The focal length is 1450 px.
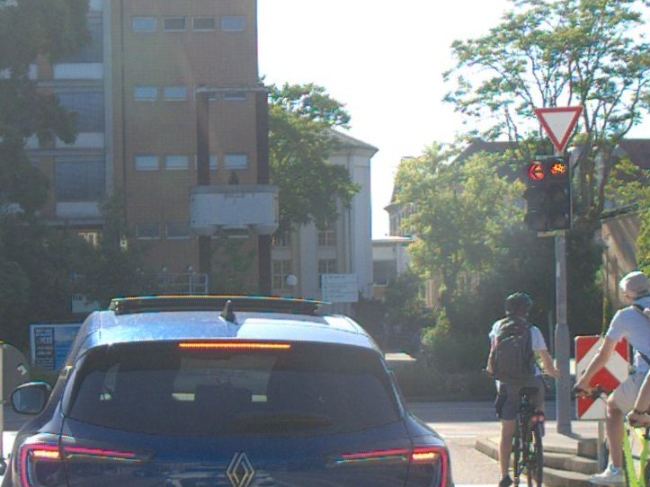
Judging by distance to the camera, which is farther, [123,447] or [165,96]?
[165,96]

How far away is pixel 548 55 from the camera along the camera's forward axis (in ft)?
224

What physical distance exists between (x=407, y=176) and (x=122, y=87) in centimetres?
1627

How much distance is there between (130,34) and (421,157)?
56.2 feet

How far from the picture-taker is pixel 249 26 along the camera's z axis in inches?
3167

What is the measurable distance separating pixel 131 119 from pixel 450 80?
1869 cm

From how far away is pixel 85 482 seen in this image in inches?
190

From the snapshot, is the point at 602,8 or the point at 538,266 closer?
the point at 538,266

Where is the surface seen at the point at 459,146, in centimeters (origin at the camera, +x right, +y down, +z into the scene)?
(639, -438, 7037)

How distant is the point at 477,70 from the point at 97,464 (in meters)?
66.8

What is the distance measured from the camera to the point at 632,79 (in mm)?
66193

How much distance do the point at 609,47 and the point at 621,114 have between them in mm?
6442

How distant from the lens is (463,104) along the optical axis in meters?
72.4

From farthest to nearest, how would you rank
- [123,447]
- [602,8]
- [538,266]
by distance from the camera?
[602,8] > [538,266] > [123,447]

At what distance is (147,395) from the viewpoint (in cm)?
502

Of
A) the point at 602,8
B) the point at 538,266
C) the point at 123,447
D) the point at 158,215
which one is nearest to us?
the point at 123,447

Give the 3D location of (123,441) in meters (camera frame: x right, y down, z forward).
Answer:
(-0.68, 0.64, 4.87)

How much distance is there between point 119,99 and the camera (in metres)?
79.3

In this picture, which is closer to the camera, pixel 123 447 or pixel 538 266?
pixel 123 447

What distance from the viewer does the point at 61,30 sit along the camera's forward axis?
55.6 m

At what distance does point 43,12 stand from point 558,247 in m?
25.3

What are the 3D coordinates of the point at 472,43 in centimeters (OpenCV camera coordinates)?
(686, -894, 6928)

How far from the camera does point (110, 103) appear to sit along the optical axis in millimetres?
79185
